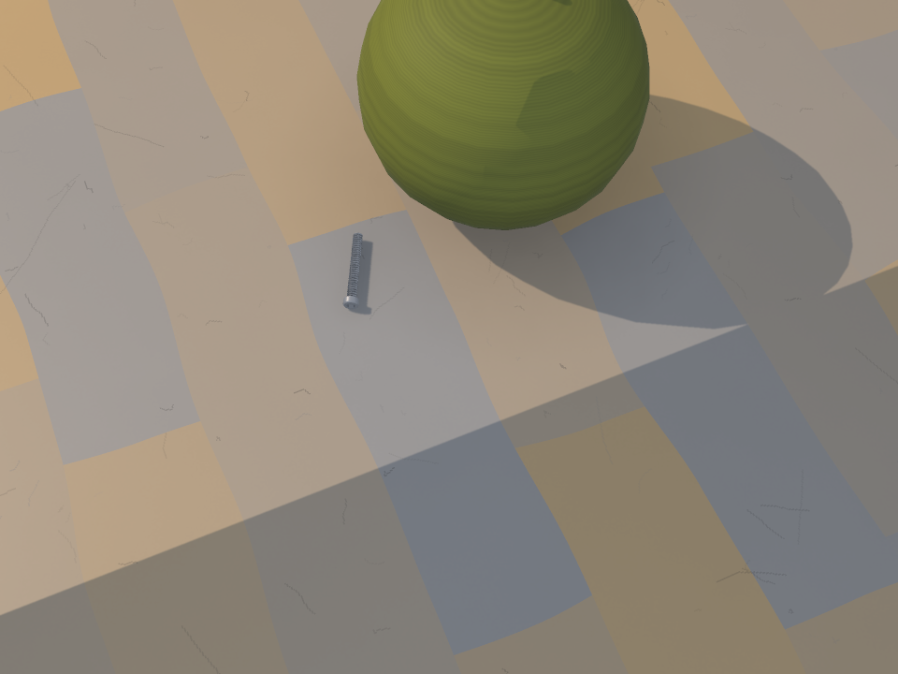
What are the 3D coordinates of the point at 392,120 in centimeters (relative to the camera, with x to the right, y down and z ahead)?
(-1.5, -5.7, 29.2)

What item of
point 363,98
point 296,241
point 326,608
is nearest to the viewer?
point 326,608

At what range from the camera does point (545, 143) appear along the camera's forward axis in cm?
28.3

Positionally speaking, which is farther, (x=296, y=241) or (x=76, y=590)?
(x=296, y=241)

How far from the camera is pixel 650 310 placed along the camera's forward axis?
32.5 centimetres

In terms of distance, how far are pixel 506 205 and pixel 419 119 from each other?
3.3cm

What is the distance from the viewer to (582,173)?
0.964 ft

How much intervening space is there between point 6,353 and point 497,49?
0.16 metres

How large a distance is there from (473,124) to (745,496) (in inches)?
4.84

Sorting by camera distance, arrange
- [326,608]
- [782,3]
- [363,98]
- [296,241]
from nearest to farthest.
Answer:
[326,608] < [363,98] < [296,241] < [782,3]

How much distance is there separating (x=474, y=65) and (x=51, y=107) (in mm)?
159

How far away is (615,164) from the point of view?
302 millimetres

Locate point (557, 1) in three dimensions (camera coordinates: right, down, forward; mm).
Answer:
(27, -85, 282)

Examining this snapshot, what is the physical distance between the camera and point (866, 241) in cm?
33.7

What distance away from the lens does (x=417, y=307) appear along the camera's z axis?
0.33m

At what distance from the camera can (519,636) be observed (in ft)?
0.92

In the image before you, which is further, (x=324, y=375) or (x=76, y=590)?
(x=324, y=375)

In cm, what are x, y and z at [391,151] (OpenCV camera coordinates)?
(-1.6, -5.0, 30.0)

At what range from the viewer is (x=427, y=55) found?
11.06 inches

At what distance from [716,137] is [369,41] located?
123mm

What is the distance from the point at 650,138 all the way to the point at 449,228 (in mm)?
74

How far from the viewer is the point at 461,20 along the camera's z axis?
0.916 ft

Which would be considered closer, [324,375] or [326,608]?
[326,608]
